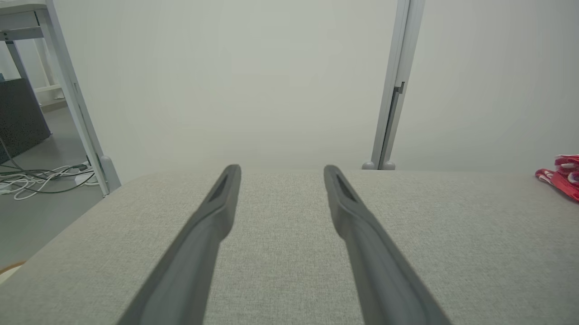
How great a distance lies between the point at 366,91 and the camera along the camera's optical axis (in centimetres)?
66.9

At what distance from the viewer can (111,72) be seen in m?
0.690

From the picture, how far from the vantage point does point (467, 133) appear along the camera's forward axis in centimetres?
71.3

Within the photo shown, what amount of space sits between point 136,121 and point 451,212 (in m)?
0.907

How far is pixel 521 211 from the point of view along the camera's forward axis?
32.6 centimetres

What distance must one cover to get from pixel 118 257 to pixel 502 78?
3.221 feet

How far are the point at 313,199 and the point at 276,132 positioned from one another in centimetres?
40.9

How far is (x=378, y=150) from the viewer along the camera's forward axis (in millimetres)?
753

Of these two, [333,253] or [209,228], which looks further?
[333,253]

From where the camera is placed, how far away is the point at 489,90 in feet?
2.137

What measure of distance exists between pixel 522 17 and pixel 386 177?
2.023ft

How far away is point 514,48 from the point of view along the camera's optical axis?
59.8 centimetres

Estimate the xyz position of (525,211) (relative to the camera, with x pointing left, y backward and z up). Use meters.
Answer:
(-0.363, -0.326, -0.090)

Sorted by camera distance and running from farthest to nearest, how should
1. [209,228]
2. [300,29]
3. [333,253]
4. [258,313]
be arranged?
[300,29], [333,253], [258,313], [209,228]

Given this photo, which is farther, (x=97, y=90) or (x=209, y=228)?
(x=97, y=90)

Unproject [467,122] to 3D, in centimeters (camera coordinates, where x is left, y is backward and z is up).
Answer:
(-56.6, -69.8, 10.0)

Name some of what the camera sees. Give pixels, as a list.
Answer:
- garment [562, 178]

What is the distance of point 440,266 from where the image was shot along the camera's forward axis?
0.796 feet
